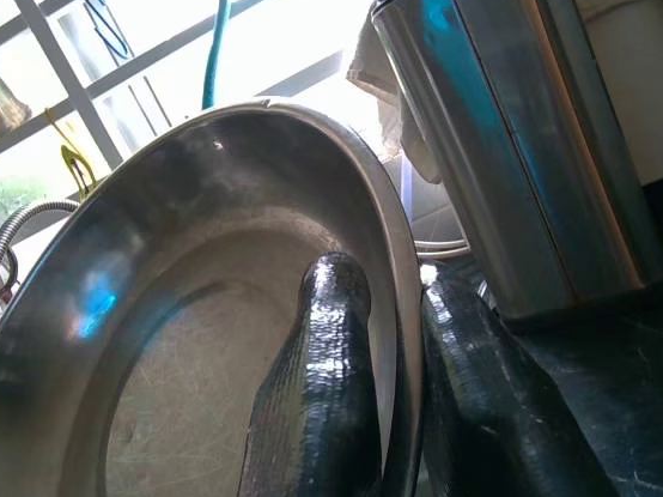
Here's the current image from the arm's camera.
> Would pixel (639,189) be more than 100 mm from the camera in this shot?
Yes
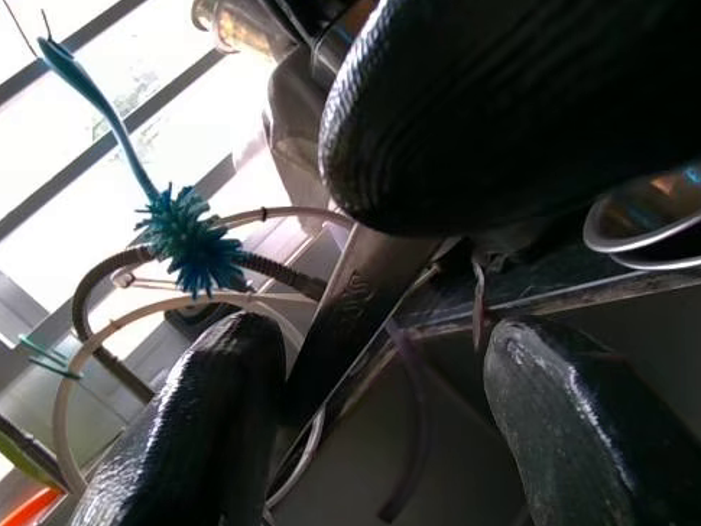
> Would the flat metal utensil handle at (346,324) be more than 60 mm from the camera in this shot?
Yes
